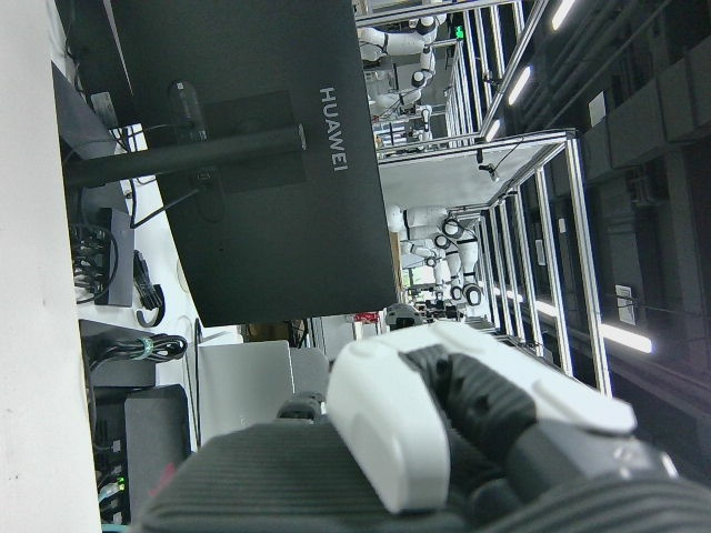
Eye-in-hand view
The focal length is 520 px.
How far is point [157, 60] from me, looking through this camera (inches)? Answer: Depth: 26.7 in.
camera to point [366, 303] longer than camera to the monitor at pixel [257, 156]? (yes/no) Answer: yes
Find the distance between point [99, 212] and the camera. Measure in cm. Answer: About 72.1 cm.
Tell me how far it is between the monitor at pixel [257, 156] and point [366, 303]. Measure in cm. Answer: roughly 25.5 cm
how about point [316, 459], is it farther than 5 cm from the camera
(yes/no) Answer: yes
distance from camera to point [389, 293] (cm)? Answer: About 73.5 cm from the camera.
